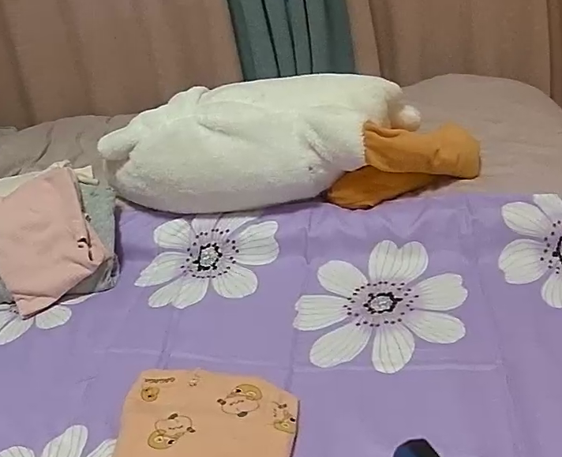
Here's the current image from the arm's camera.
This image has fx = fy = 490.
point 181,256 z distance from camera ... 88.0 centimeters
est. distance point 266,33 to point 531,17 ... 92.7 centimeters
point 9,346 depth (from camera) ... 71.9 centimeters
